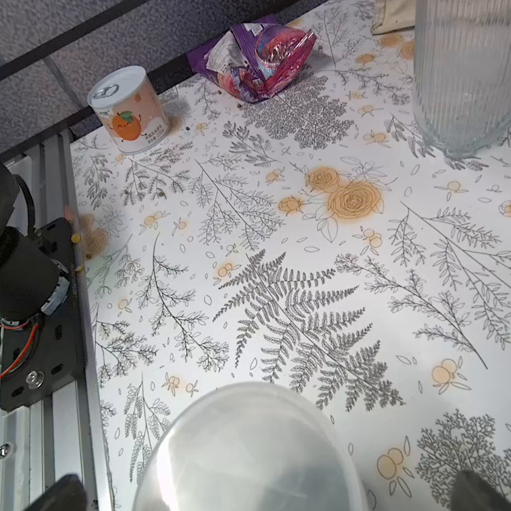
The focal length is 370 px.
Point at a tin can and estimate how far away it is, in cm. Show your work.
Location: (123, 99)
Edges: (103, 124), (157, 97)
Apparent size = √((157 - 103)² + (124 - 97)²) = 60 px
Actual size ≈ 6.9 cm
Depth = focal length · actual size / apparent size = 370 · 6.9 / 60 = 42.5 cm
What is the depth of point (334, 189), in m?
0.333
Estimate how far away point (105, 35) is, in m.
0.499
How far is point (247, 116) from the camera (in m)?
0.436
